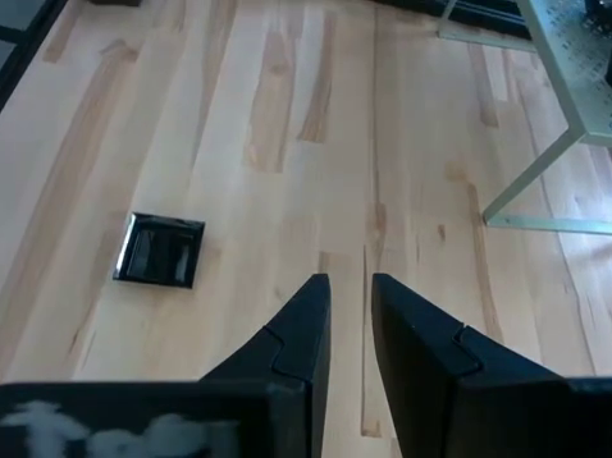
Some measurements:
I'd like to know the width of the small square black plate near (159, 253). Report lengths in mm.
roughly 63 millimetres
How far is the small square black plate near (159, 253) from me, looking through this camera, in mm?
roughly 350 millimetres
